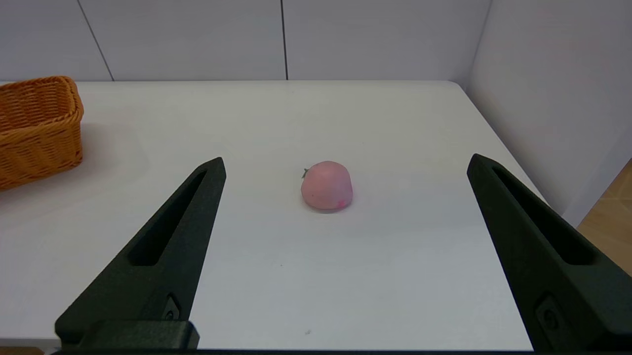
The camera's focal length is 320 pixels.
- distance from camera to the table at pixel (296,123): 20.9 in
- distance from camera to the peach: 13.4 in
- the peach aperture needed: 2.2 in
